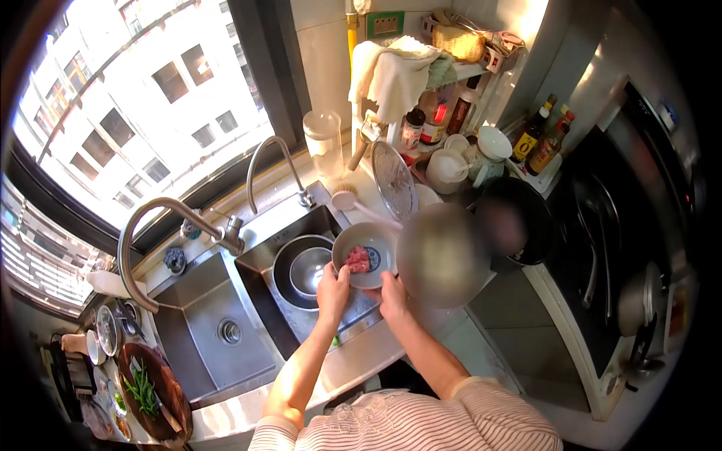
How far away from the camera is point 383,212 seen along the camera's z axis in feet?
1.992

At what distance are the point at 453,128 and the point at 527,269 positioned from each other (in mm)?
501

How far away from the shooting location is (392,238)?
52.6 cm

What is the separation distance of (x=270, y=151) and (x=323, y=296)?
0.453m

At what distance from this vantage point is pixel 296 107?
0.515 m

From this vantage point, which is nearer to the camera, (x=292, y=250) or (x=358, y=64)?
(x=358, y=64)

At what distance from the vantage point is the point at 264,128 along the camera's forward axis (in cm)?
79.4

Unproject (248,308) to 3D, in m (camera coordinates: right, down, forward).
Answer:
(-0.266, 0.231, 0.509)

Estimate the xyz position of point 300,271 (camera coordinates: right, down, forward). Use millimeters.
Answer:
(-162, 167, 687)

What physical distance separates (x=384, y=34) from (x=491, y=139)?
0.388m

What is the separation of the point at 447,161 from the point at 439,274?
0.307m

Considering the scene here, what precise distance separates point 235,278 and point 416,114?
654mm

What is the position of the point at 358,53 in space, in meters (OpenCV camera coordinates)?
(0.010, -0.307, 0.356)

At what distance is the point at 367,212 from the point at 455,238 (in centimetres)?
23.6

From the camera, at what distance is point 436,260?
0.512 metres

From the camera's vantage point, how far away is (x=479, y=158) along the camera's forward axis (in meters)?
0.546

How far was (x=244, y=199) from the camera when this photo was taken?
612mm

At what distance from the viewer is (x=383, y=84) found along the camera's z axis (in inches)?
13.74

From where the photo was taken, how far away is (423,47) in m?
0.344
